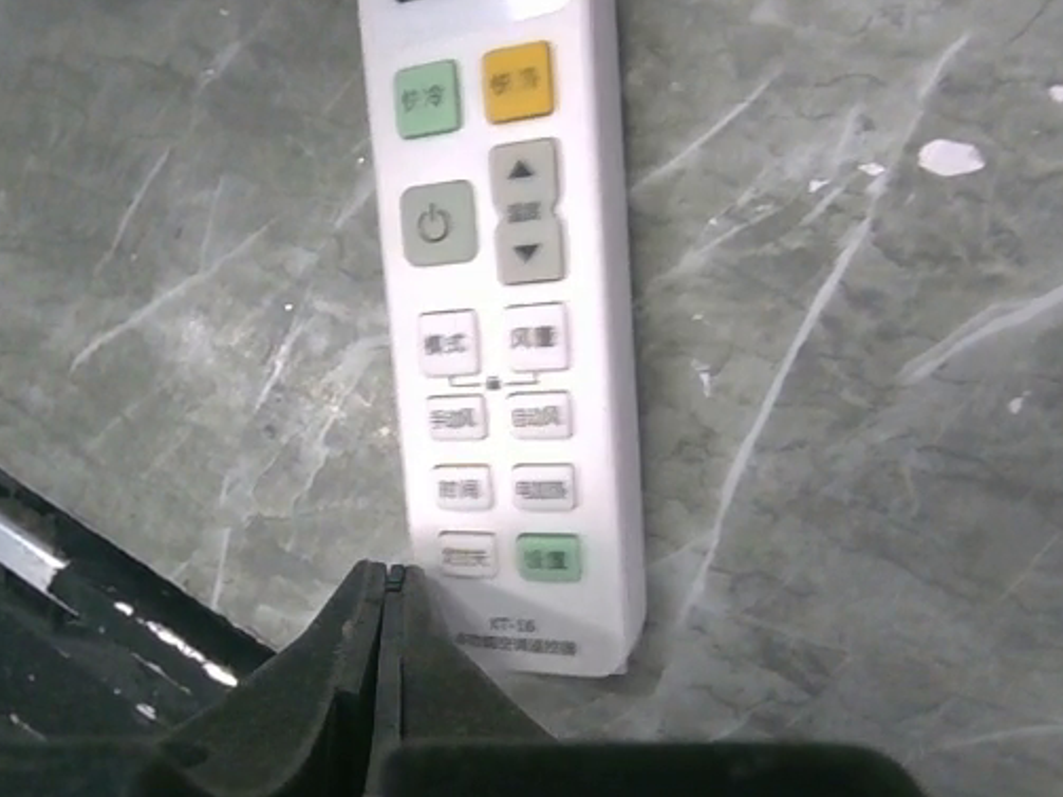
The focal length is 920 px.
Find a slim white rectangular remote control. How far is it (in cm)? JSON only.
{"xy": [489, 32], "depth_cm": 12.8}
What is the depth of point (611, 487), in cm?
13.8
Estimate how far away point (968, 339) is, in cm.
13.7
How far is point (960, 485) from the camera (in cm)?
14.1
